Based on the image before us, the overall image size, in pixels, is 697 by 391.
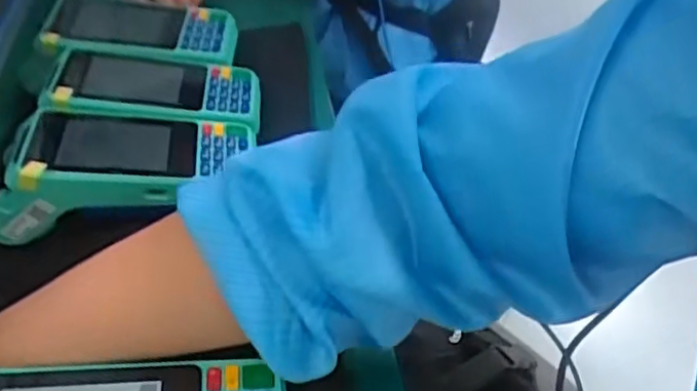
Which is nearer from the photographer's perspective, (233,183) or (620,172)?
(620,172)

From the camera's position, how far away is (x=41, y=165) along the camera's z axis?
435 mm

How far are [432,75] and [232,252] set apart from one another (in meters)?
0.12

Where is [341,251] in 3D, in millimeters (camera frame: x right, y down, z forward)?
(-2, 23, 265)

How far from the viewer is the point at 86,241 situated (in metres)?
0.47

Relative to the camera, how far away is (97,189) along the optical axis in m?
0.45

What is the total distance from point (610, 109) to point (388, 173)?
94 mm

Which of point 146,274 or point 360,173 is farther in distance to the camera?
point 146,274

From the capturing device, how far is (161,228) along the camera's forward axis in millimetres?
340

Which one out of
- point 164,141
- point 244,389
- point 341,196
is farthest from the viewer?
point 164,141

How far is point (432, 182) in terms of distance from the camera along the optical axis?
25.9 centimetres

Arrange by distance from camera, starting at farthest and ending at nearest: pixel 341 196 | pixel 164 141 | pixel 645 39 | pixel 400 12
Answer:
pixel 400 12, pixel 164 141, pixel 341 196, pixel 645 39

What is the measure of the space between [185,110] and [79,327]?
8.00 inches

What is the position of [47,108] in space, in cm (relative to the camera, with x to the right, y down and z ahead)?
(-20.7, -6.0, 48.8)

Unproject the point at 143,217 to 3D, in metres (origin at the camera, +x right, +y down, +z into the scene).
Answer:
(-0.138, 0.015, 0.467)

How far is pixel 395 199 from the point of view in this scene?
0.27 m

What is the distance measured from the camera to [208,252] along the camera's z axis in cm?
28.7

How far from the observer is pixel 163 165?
0.46m

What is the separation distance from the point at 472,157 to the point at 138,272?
19.0 centimetres

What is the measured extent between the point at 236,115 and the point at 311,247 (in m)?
0.27

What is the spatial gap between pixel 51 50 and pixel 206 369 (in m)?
0.35

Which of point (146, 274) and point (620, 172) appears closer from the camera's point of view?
point (620, 172)

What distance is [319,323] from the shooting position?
285mm
